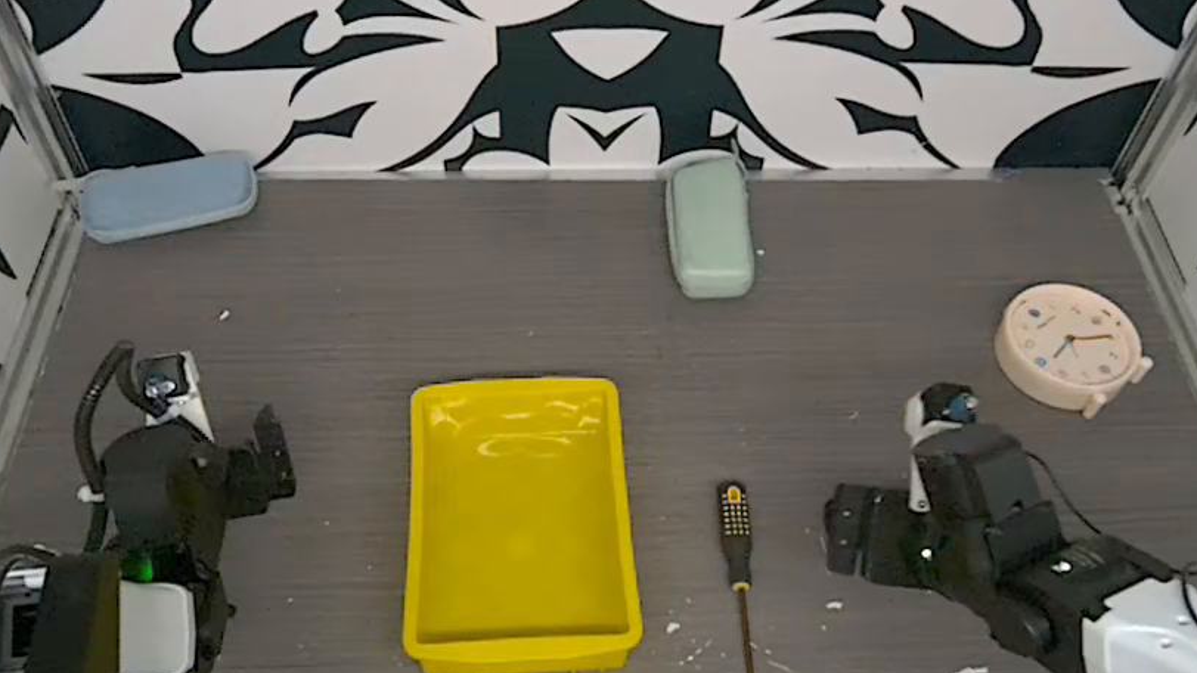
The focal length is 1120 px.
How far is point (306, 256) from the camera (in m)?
1.22
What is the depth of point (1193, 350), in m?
1.15
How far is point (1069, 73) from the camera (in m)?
1.18
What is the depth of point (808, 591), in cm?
93.2
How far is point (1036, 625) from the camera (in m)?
0.62
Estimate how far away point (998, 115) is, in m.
1.23
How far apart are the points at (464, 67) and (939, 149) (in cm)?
54.1
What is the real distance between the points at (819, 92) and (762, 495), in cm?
46.2
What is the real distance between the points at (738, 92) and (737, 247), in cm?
18.5
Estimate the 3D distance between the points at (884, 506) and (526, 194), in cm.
57.2
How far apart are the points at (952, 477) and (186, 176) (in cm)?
86.9
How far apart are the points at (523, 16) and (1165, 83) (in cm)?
68.1
